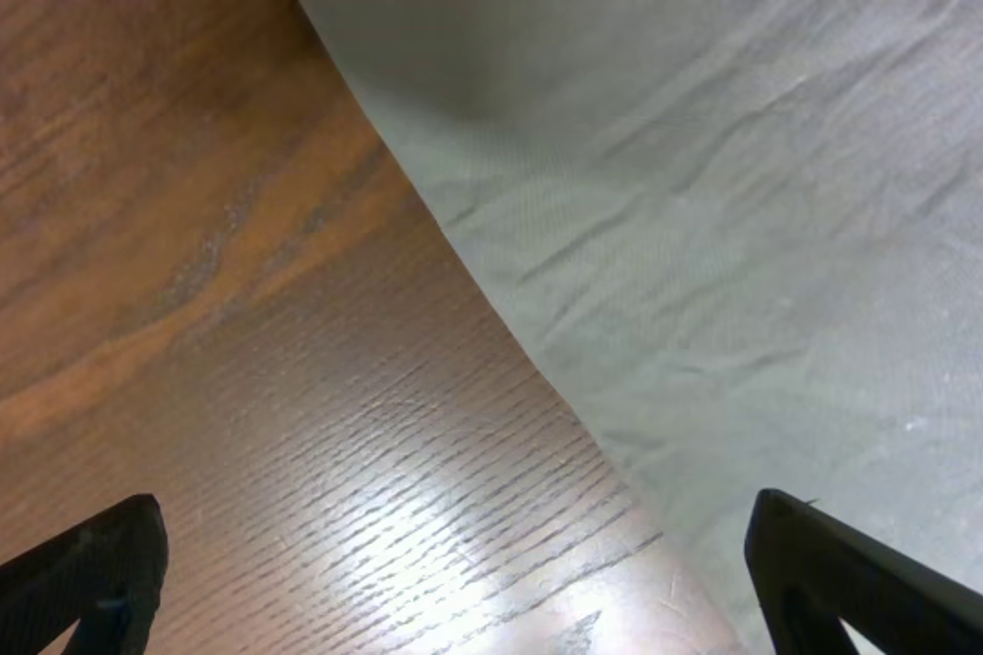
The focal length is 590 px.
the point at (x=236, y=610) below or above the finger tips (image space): Below.
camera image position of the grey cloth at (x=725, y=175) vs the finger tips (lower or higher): Higher.
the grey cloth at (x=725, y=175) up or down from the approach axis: Up.
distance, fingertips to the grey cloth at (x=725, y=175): 15.6 centimeters.
